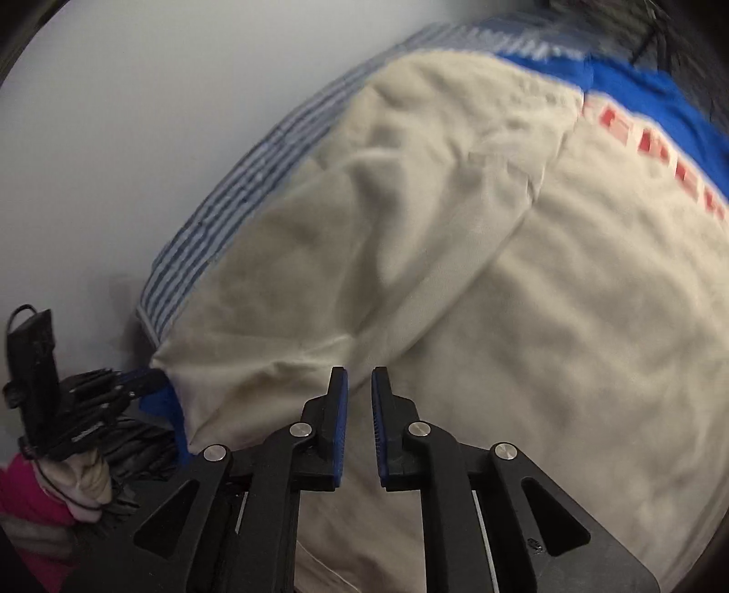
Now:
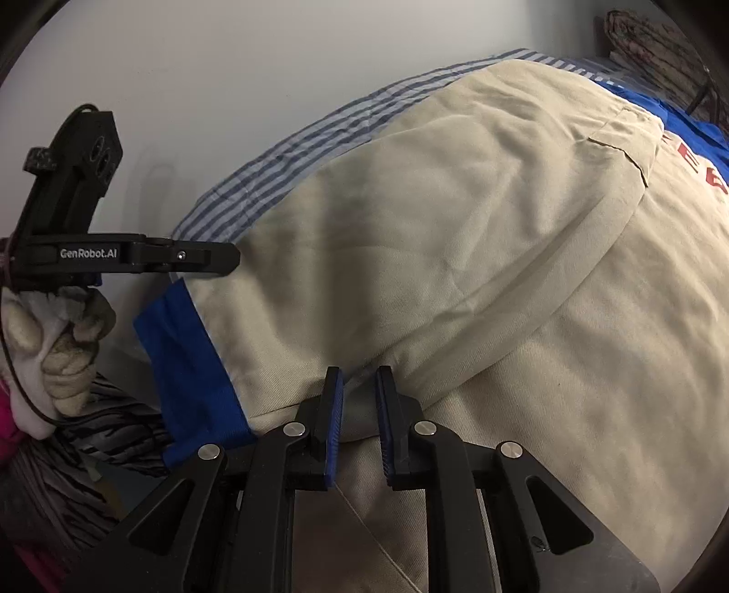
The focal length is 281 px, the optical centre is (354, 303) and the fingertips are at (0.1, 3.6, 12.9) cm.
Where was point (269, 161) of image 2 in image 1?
[193, 228]
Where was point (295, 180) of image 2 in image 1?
[213, 247]
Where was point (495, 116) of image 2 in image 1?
[363, 156]
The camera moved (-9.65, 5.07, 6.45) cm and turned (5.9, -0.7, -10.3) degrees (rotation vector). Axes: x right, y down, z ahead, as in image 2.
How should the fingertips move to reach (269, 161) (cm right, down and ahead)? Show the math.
In image 1: (193, 228)
Lens distortion: large, but it mostly cancels out here
Corrected for the turn = (193, 228) rotated by (-5.9, 0.7, 10.3) degrees = (215, 232)
Parallax in y = 232 - 161 = 71 px
Pixels from centre = 232 - 303 = -71 px
Depth = (focal length * move down - pixels from centre * move ahead) / parallax = (281 * 5.07 - (-71) * 6.45) / 71 = (1424.67 - (-457.95)) / 71 = 1882.62 / 71 = 26.5 cm
Right of the camera: about -9.1 cm
Down from the camera: about -15.2 cm
From the fingertips = (right, down, depth) - fingertips = (-9.1, -15.2, 26.5) - (0.1, 3.6, 12.9) = (-9.2, -18.8, 13.6) cm
Between the fingers? no
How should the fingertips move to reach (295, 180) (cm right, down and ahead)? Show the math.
In image 1: (213, 247)
Lens distortion: large, but it mostly cancels out here
Corrected for the turn = (213, 247) rotated by (-5.9, 0.7, 10.3) degrees = (229, 253)
Parallax in y = 253 - 180 = 73 px
Pixels from centre = 253 - 303 = -50 px
Depth = (focal length * move down - pixels from centre * move ahead) / parallax = (281 * 5.07 - (-50) * 6.45) / 73 = (1424.67 - (-322.5)) / 73 = 1747.17 / 73 = 23.9 cm
Right of the camera: about -5.4 cm
Down from the camera: about -11.3 cm
From the fingertips = (right, down, depth) - fingertips = (-5.4, -11.3, 23.9) - (0.1, 3.6, 12.9) = (-5.5, -14.9, 11.0) cm
Between the fingers? no
